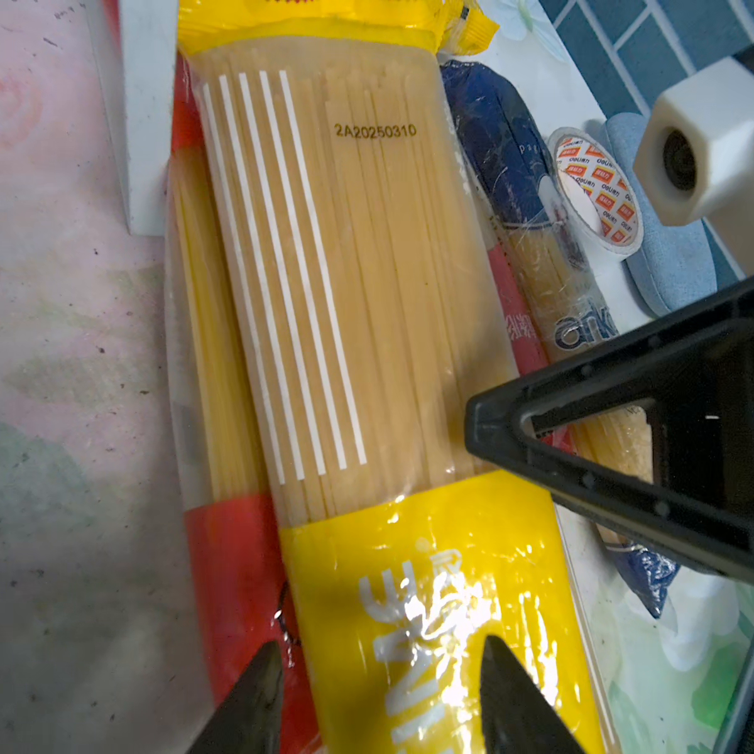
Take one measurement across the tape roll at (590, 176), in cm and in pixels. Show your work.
Actual span: about 9.0 cm
Edge pixels: (575, 129), (618, 255)
Span in the image = sqrt((618 - 575)^2 + (255 - 129)^2) = 133 px
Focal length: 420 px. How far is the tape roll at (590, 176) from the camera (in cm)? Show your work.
Depth = focal length * actual span / span in the image = 420 * 9.0 / 133 = 28.4 cm
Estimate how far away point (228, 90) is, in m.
0.126
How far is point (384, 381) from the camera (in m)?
0.121
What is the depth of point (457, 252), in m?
0.137
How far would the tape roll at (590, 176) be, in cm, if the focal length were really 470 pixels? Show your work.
Depth = focal length * actual span / span in the image = 470 * 9.0 / 133 = 31.8 cm
